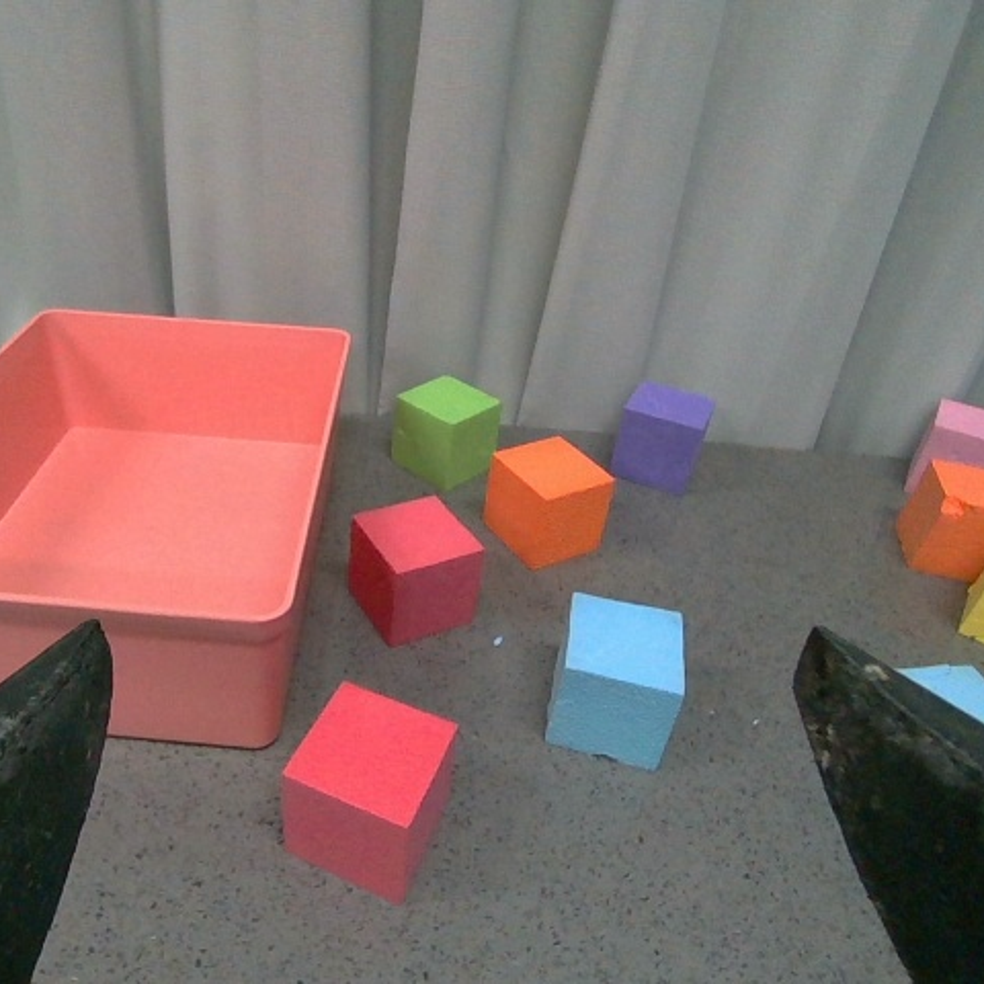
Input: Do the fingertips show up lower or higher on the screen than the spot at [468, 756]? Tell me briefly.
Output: The fingertips are higher in the image.
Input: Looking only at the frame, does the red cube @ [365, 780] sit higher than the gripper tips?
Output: No.
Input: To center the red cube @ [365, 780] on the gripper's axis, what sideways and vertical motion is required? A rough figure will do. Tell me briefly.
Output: Jog 1 cm to the left and 20 cm down.
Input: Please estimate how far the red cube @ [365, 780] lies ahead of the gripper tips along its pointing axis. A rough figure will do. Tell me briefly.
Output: About 16 cm.
